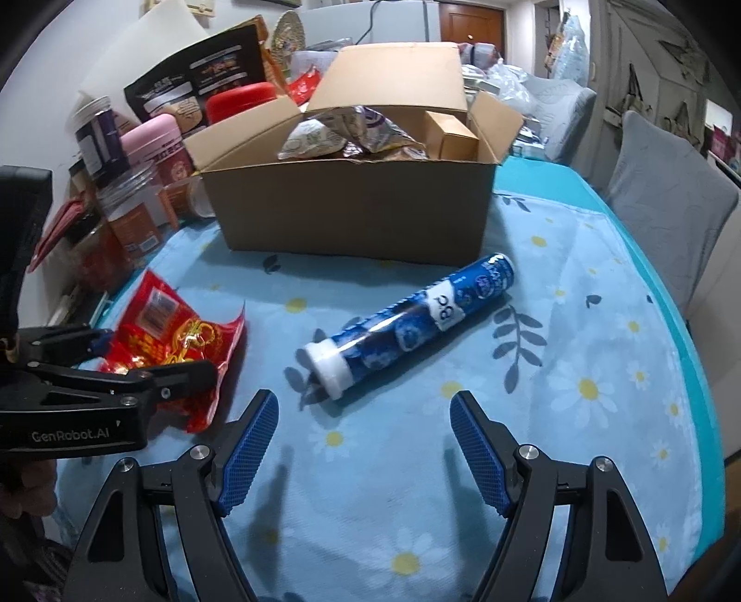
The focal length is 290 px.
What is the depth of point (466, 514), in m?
0.104
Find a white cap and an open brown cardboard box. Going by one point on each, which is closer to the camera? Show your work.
White cap: pixel (330, 370), depth ≈ 13.7 cm
Open brown cardboard box: pixel (352, 209), depth ≈ 18.9 cm
Comparison: 13.7 < 18.9
Closer to the camera: white cap
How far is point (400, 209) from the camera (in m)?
0.181
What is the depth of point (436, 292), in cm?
16.0
